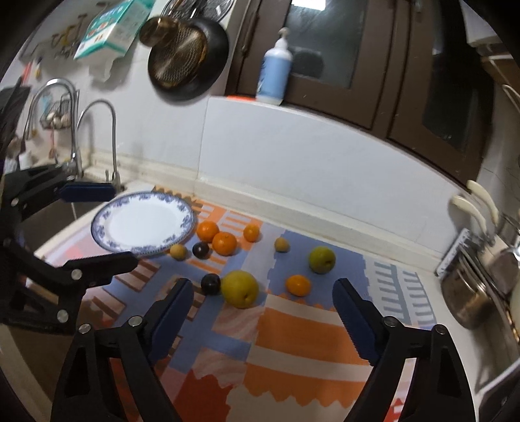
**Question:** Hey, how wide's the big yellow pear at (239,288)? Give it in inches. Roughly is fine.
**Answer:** 2 in

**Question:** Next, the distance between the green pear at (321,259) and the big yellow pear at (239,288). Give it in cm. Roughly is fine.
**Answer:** 15 cm

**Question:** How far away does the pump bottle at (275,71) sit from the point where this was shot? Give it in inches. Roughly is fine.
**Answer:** 12 in

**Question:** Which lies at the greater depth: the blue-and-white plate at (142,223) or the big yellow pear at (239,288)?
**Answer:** the blue-and-white plate

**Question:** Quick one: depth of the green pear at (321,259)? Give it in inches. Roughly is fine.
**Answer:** 13 in

